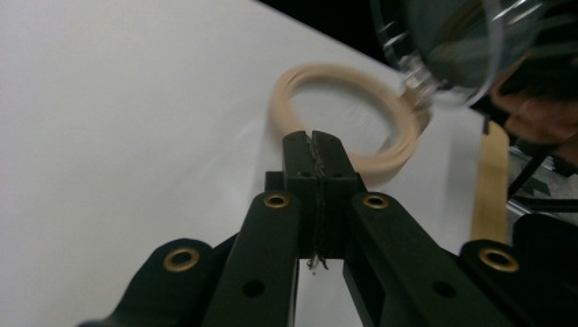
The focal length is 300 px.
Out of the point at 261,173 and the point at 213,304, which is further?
the point at 261,173

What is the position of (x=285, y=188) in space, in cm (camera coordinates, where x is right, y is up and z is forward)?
(-0.1, -0.7, 8.8)

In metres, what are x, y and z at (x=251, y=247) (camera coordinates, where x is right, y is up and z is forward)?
(-0.008, -0.017, 0.062)

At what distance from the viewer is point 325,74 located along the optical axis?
17.4 cm

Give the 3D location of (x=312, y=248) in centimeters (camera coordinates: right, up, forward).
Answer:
(0.7, -2.4, 8.5)

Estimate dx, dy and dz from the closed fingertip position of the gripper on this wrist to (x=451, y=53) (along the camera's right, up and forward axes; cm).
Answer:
(8.3, 5.5, 5.0)

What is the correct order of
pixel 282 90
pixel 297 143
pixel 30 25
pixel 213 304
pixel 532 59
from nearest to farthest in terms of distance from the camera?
pixel 213 304 → pixel 297 143 → pixel 282 90 → pixel 532 59 → pixel 30 25

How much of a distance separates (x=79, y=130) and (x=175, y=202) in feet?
0.31

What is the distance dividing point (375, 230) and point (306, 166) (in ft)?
0.10

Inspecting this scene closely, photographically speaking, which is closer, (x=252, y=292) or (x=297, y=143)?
(x=252, y=292)

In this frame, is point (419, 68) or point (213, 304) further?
point (419, 68)

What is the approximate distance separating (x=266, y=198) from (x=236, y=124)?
0.602 ft

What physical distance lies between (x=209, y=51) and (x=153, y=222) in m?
0.20

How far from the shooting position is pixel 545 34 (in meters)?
0.17

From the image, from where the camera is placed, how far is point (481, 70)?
0.14 meters

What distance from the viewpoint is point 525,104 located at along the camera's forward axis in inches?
7.40

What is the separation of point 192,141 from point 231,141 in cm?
3.0

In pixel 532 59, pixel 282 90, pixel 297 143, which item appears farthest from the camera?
pixel 532 59

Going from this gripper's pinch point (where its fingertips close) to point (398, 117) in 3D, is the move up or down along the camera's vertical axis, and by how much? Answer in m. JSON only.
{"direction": "up", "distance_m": 0.021}

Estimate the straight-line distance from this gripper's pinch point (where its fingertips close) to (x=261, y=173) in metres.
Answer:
0.12

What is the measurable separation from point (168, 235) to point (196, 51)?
0.20 meters

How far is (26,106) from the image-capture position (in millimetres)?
216

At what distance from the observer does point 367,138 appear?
27.3cm

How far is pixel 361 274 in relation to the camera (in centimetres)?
7.4

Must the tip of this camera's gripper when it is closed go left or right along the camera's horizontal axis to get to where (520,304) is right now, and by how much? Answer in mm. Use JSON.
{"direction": "right", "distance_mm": 34}

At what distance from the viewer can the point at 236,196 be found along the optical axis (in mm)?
213

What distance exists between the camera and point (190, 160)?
222mm
